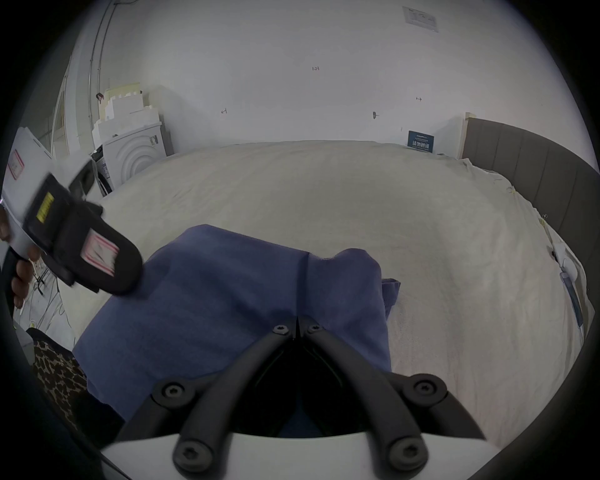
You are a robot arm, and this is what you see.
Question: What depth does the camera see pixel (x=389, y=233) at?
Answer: 20.9 cm

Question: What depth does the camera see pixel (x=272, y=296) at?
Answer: 12.0 cm

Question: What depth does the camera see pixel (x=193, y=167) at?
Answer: 54.5 cm

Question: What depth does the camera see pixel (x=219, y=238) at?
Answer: 14.6 cm

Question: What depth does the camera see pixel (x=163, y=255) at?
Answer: 12.7 cm

